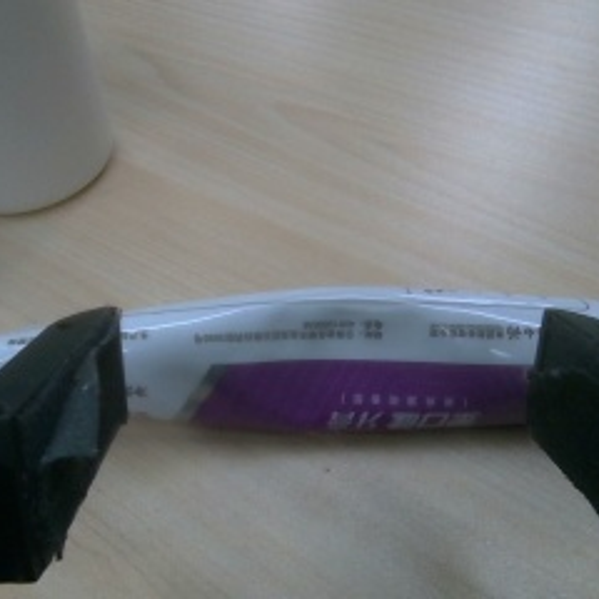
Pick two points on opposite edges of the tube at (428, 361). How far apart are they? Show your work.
Physical size: about 3.4 cm
Endpoints: (428, 290), (428, 425)
Size in pixels = 425 - 290 = 135 px
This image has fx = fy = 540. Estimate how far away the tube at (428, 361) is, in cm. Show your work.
Distance = focal length * physical size / size in pixels = 540 * 3.4 / 135 = 13.6 cm
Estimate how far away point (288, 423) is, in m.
0.136
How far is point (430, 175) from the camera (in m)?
0.210
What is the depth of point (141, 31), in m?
0.290
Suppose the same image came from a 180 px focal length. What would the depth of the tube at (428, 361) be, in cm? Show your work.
Distance = focal length * physical size / size in pixels = 180 * 3.4 / 135 = 4.5 cm
